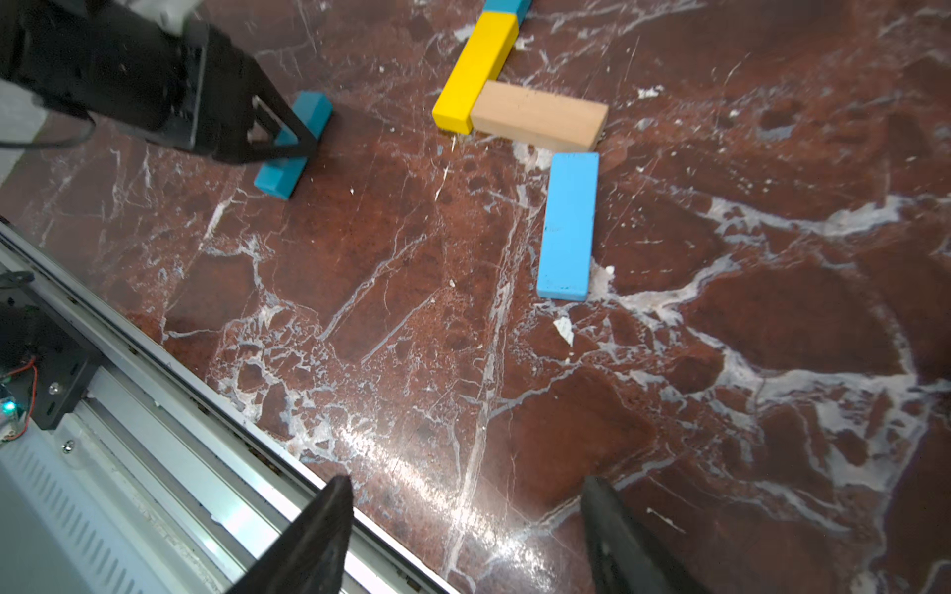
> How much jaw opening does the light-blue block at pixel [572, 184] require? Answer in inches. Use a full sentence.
A gripper closing on the light-blue block at pixel [572, 184] needs an opening of about 1.1 in.
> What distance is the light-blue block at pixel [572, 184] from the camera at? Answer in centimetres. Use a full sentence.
The light-blue block at pixel [572, 184] appears at a camera distance of 20.9 cm.
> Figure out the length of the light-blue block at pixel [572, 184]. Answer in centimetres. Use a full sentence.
In real life, the light-blue block at pixel [572, 184] is about 9.0 cm long.
